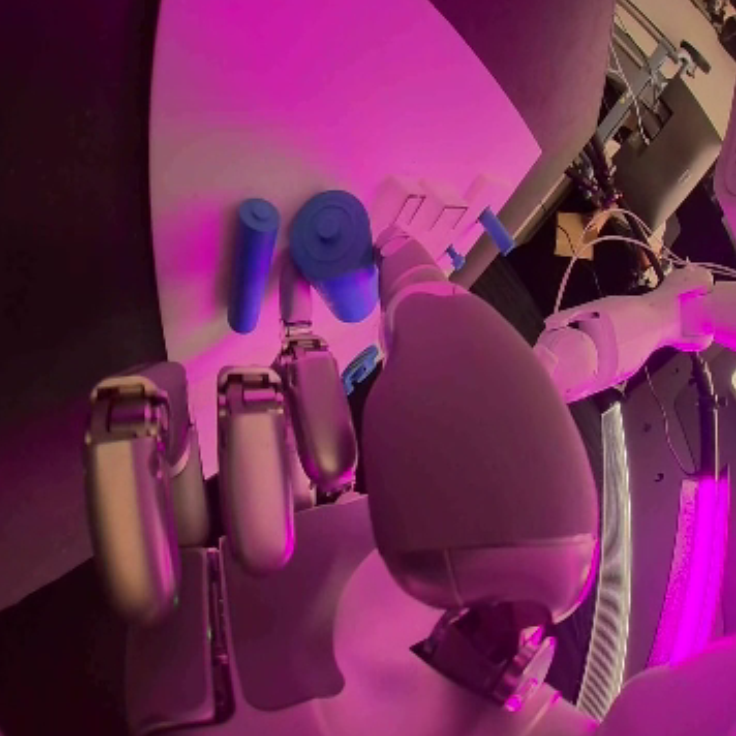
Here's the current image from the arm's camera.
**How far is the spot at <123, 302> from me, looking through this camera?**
~0.074 metres

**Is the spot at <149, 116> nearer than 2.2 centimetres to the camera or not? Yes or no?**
no

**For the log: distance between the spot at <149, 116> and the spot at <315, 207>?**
~0.067 metres

